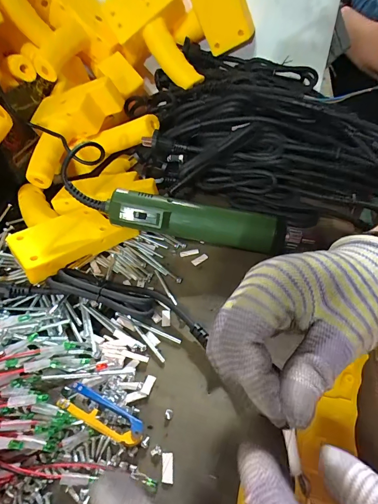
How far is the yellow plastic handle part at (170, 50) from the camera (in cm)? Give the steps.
Endpoints: (148, 23), (192, 86)
True size ≈ 10.4 cm
Apparent size = √((192 - 148)² + (86 - 23)²) = 77 px
Focal length ≈ 310 px
Depth = focal length × true size / apparent size = 310 × 10.4 / 77 = 41.9 cm
